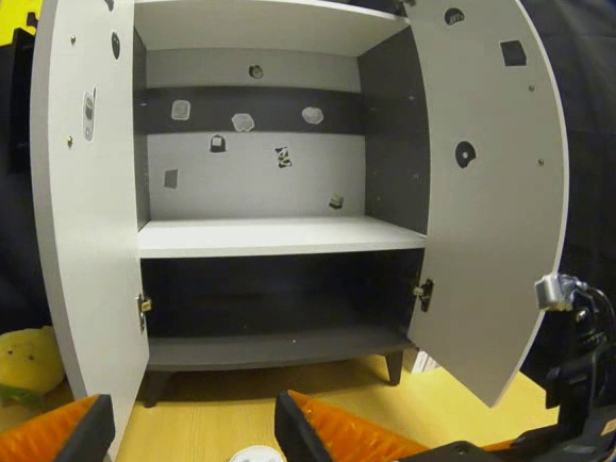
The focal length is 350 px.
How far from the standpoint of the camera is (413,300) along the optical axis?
1.827 feet

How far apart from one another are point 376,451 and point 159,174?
2.248ft

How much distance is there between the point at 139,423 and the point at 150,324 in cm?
20.3

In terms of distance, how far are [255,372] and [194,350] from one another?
0.182 meters

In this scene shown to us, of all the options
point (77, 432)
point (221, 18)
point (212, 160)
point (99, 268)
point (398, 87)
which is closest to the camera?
point (77, 432)

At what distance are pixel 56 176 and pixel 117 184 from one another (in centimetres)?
15.6

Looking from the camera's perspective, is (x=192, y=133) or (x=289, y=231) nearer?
(x=289, y=231)

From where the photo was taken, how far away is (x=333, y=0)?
650 millimetres

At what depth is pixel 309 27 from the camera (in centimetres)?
55.3

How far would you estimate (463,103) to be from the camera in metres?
0.419

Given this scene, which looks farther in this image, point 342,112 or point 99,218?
point 342,112

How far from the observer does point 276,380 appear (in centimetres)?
58.2

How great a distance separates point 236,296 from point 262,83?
0.526 meters

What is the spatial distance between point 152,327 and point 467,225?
531 mm

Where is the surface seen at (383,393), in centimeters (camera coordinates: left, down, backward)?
(-16.6, 33.1, -56.3)

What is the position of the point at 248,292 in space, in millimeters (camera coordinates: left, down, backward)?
(124, 149, -708)

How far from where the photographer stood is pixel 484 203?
40.6 centimetres

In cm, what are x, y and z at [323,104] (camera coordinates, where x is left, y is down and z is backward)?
(-5.4, -32.2, -73.6)

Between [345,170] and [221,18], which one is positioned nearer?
[221,18]

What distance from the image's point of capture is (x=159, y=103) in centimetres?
61.7

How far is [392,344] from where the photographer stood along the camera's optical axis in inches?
20.99

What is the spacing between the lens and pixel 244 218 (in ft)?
2.381

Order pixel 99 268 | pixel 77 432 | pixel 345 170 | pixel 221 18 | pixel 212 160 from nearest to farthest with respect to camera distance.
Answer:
pixel 77 432, pixel 99 268, pixel 221 18, pixel 212 160, pixel 345 170
